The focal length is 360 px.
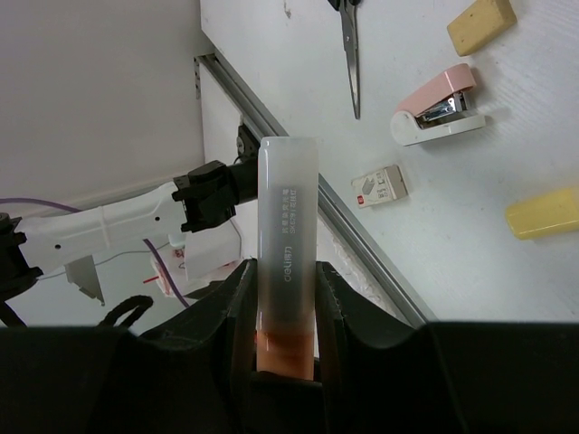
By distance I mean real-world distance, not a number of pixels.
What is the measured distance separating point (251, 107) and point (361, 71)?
0.261 m

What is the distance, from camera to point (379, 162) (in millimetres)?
334

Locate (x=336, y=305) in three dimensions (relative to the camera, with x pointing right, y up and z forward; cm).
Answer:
(1.3, -2.3, 9.2)

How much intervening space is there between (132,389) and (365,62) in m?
0.325

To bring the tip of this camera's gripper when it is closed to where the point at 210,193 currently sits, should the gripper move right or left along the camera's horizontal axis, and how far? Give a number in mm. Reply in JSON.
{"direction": "left", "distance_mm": 103}

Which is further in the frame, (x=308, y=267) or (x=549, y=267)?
(x=549, y=267)

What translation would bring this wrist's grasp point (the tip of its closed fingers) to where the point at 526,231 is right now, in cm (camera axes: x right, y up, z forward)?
(14.4, 1.2, 6.3)

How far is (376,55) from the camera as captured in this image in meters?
0.296

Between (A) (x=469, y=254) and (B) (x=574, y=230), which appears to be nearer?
(B) (x=574, y=230)

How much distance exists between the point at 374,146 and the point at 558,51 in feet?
0.530

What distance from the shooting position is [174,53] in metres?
0.665

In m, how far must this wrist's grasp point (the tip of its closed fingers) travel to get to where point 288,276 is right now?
0.020

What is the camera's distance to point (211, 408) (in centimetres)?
6.3

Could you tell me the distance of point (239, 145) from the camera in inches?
24.67

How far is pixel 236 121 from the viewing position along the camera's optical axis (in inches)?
24.45

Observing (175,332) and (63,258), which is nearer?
(175,332)

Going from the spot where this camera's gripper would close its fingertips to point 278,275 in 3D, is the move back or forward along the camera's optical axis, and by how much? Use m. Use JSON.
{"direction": "back", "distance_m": 0.020}

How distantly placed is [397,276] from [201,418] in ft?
1.076

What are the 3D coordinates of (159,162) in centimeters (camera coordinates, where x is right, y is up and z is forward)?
(-29.3, 12.3, 82.2)

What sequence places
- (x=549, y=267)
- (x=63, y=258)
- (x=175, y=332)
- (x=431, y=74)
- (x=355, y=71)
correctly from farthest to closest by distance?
(x=63, y=258) → (x=355, y=71) → (x=431, y=74) → (x=549, y=267) → (x=175, y=332)

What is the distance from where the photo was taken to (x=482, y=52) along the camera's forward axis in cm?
22.0

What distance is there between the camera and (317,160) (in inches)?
5.20

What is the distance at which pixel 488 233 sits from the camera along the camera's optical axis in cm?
25.4

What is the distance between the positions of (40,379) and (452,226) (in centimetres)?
29.3

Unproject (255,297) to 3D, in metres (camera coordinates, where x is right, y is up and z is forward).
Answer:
(-0.010, -0.028, 0.121)

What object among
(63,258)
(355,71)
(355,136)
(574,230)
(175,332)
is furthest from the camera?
(63,258)

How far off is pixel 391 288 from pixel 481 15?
262 mm
